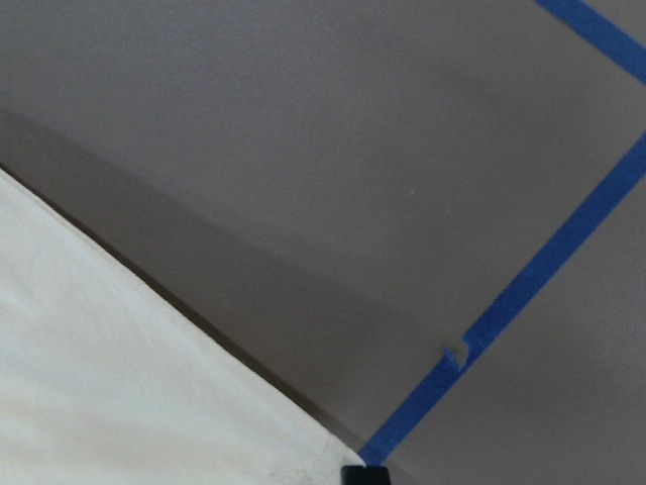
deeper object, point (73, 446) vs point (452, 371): point (73, 446)
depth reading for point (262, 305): 20 centimeters
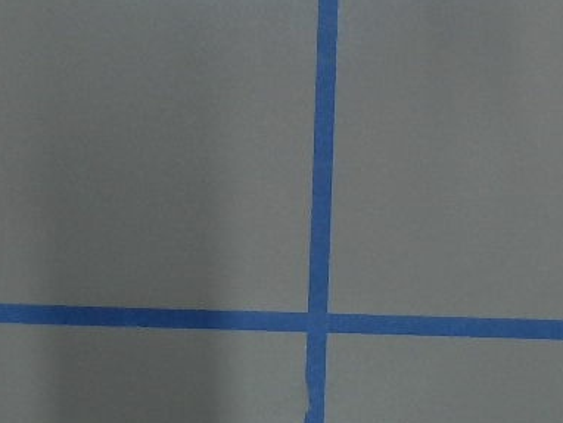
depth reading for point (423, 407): 34 centimeters
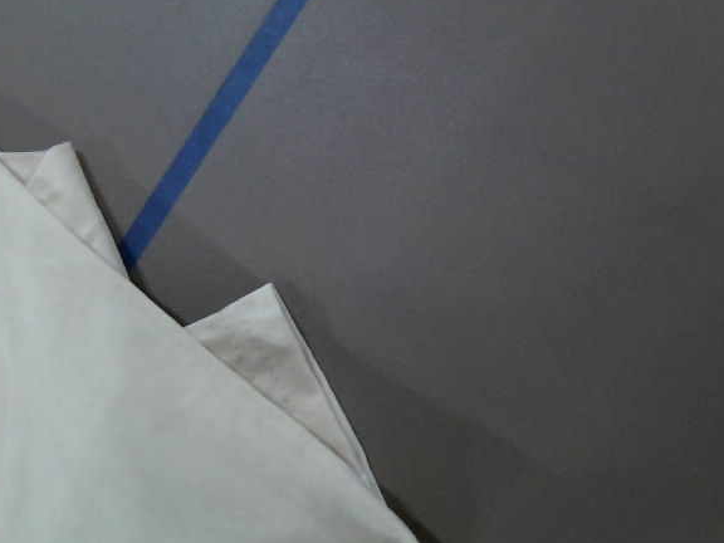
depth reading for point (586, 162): 17 centimeters
